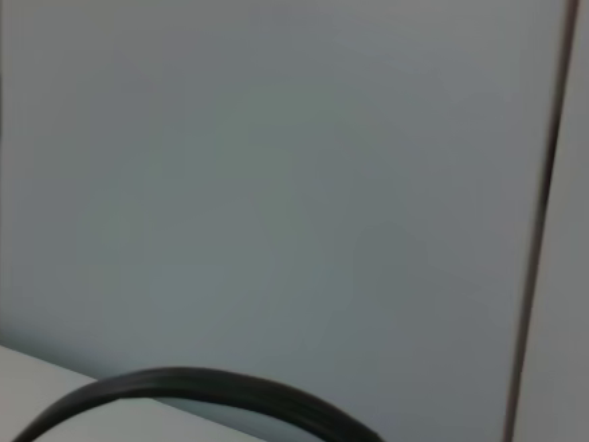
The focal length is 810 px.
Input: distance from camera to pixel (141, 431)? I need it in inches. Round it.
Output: It's roughly 19 in from the lens.
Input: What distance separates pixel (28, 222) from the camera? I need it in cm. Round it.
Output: Maybe 59 cm.
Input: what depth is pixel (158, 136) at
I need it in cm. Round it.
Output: Looks like 52 cm.
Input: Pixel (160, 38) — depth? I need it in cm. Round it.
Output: 51 cm, roughly.
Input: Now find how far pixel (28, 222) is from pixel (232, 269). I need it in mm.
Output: Just about 181 mm.
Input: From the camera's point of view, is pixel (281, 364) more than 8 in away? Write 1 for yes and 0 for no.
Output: 1
